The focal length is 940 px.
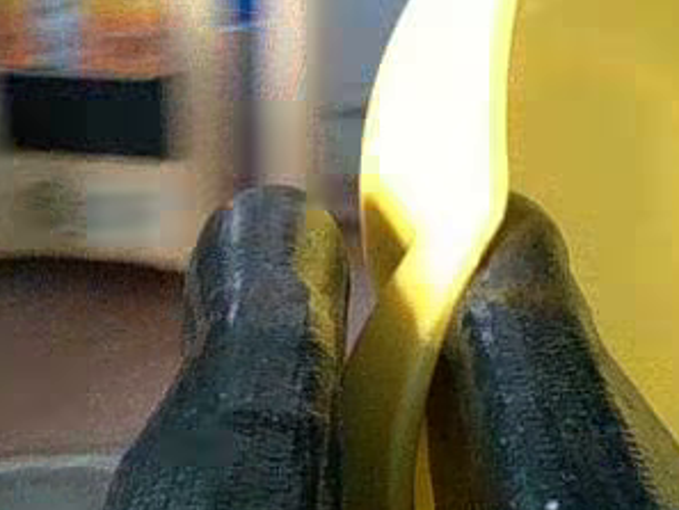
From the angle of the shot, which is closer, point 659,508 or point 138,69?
point 659,508

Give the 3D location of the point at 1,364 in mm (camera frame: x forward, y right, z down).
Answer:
(325, -120, 39)

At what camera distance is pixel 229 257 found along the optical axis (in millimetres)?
82

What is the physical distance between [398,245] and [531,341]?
0.026m

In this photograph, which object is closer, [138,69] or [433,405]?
[433,405]

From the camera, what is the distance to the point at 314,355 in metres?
0.070

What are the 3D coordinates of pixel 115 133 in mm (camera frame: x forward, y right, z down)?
(328, -81, -44)

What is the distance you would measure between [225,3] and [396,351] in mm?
250

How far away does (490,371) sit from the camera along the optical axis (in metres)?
0.069

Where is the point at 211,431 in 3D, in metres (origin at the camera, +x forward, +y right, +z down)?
(0.064, -0.009, 0.012)

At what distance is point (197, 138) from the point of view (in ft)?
1.074

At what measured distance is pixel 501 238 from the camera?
8.0 cm

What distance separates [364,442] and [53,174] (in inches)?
10.95

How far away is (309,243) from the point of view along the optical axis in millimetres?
83

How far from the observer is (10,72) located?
320 millimetres

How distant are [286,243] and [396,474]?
22 millimetres

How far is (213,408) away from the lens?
2.56 inches

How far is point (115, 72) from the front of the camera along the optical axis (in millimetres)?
318
